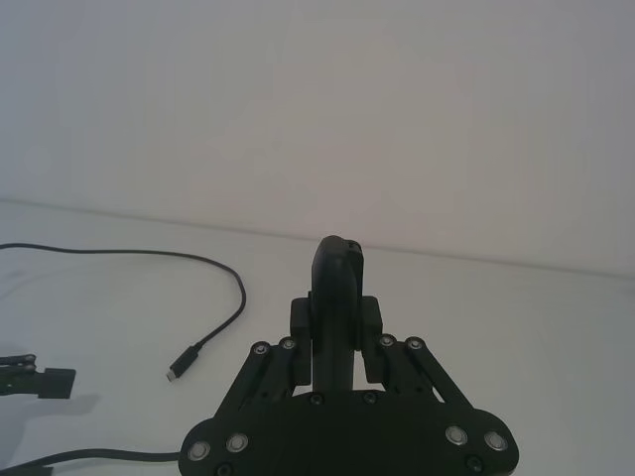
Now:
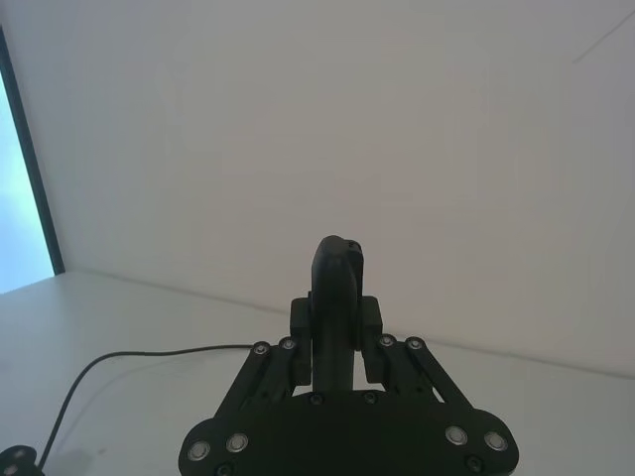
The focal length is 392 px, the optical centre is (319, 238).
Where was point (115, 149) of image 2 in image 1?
out of view
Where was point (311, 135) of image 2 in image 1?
[226, 23]
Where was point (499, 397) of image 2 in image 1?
[413, 281]
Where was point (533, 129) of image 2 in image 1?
[452, 23]
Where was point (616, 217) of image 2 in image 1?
[520, 115]
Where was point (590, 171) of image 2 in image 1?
[501, 68]
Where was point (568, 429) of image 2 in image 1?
[469, 302]
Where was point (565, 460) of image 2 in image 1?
[466, 323]
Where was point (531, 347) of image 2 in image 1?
[441, 243]
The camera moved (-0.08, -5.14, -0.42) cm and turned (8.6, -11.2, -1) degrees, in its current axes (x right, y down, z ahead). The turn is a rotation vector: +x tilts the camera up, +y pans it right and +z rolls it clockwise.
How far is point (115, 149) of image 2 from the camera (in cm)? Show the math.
In image 1: out of view, so can't triangulate
Depth by eye ≈ 69.7 cm
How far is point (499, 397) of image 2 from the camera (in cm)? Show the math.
In image 1: (413, 281)
Lens distortion: small
Corrected for the turn = (413, 281) rotated by (-8.6, 11.2, 1) degrees = (502, 350)
Shift in y = 350 - 397 = -47 px
Pixels from centre = 350 - 238 = 112 px
Depth = (focal length × move down - pixels from centre × move ahead) / shift = (392 × (-5.14) - 112 × (-0.42)) / (-47) = (-2014.88 - (-47.04)) / (-47) = -1967.84 / (-47) = 41.9 cm
